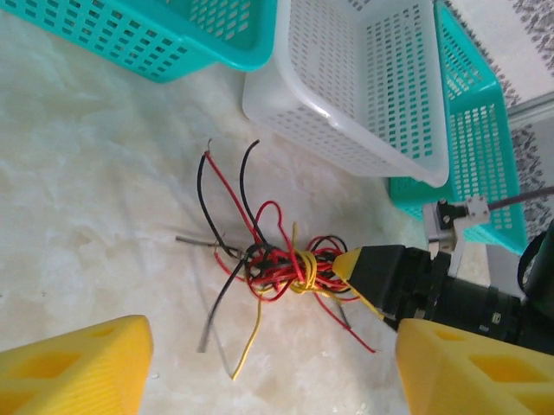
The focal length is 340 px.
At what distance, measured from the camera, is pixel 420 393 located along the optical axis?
0.268 feet

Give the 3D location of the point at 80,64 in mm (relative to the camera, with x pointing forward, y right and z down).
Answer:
(254, -144, -110)

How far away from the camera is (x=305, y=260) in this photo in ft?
1.030

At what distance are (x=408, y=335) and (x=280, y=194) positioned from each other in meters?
0.276

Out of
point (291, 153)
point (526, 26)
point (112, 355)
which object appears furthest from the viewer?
point (526, 26)

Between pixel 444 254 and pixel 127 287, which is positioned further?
pixel 444 254

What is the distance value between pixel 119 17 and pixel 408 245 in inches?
17.82

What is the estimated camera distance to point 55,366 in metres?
0.073

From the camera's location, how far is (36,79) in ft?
0.765

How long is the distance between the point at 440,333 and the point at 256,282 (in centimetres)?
21.9

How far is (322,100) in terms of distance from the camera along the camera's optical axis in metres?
0.262

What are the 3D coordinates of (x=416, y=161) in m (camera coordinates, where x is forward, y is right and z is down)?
(0.406, 0.174, -0.059)

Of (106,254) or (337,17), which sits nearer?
(106,254)

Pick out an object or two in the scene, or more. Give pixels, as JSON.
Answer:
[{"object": "cables", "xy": [281, 264]}]

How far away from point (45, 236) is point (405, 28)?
508mm

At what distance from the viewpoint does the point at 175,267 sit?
26.8cm

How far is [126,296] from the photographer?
241 mm

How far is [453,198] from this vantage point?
392 millimetres
